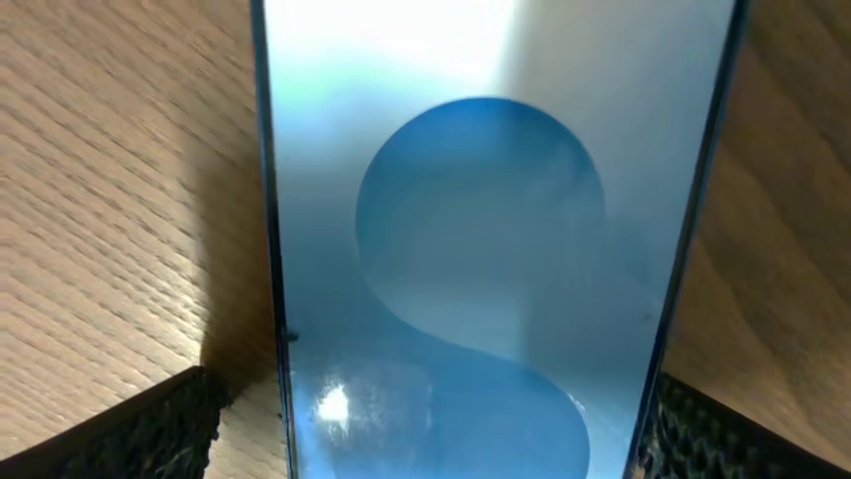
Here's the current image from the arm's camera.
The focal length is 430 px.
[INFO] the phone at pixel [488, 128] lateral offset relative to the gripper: Right: 1.2 centimetres
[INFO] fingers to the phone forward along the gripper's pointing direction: 0.8 centimetres
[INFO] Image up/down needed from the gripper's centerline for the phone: Up
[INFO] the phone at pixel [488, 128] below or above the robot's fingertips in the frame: Above
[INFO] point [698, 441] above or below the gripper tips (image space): Below
